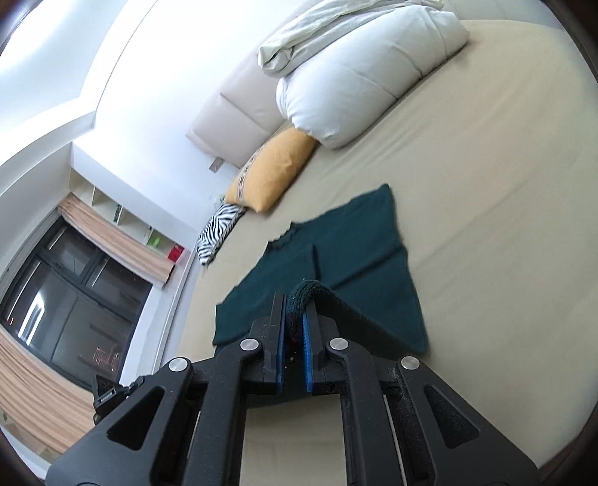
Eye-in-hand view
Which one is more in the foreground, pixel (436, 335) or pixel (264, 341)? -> Pixel (264, 341).
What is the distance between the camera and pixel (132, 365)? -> 1691mm.
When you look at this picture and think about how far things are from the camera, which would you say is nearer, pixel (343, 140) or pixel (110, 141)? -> Pixel (343, 140).
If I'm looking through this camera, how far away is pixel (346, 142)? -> 567mm.
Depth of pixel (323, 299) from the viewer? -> 113mm.
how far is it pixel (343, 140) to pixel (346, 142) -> 17mm.
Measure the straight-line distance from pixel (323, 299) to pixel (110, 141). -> 2776mm.
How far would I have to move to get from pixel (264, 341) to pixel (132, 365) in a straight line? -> 2549mm.
